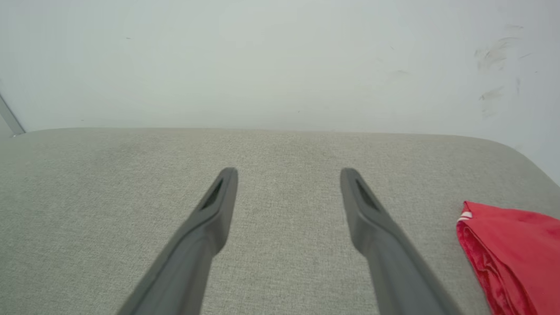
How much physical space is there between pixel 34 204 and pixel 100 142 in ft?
0.60

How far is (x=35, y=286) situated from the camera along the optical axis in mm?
257

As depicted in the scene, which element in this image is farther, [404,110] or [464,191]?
[404,110]

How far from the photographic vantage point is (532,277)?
0.661 ft

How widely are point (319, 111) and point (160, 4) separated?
442 mm

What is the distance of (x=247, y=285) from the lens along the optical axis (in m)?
0.24

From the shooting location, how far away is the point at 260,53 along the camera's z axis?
1.991 feet

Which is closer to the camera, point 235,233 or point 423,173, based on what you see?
point 235,233

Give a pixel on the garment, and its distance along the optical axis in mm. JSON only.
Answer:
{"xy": [554, 269], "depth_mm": 206}

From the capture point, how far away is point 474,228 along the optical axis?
252 millimetres

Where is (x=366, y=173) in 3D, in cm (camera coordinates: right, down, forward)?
(12.5, 2.3, 36.7)

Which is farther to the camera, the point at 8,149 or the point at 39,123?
the point at 39,123

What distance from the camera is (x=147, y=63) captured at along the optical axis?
66.9cm

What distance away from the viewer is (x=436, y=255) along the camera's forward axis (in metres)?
0.26

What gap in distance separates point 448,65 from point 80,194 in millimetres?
730

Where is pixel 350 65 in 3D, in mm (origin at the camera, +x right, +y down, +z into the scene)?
(162, -211, 589)

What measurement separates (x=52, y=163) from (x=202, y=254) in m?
0.54

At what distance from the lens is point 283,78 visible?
631mm
